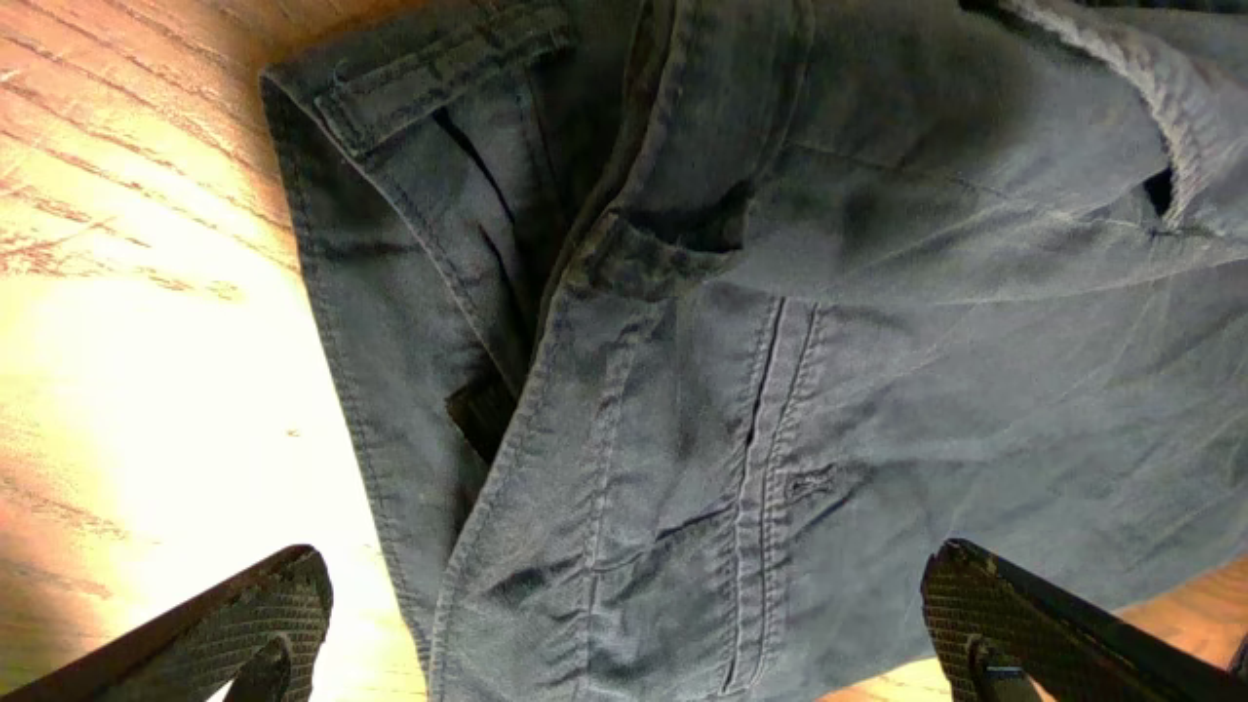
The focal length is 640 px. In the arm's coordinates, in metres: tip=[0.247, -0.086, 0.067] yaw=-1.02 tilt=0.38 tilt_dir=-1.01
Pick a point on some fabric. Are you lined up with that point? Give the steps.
Fabric: at (816, 240)
Where the gripper would land: (545, 426)
Error right in the image ≈ 0.067 m
Error up in the image ≈ 0.032 m
Image right, in the arm's axes = (cos(yaw), sin(yaw)) = (cos(-1.02), sin(-1.02)) = (0.523, -0.852)
Image up, in the arm's axes = (-sin(yaw), cos(yaw)) = (0.852, 0.523)
Move = error right * image right + error up * image up = 0.067 * (0.523, -0.852) + 0.032 * (0.852, 0.523) = (0.062, -0.040) m
Goal = tip + move = (0.247, -0.086) + (0.062, -0.040) = (0.309, -0.126) m
Length of the move = sqrt(0.062^2 + (-0.040)^2) = 0.074 m
Lined up (within 0.02 m)? 0.074 >= 0.02, so no
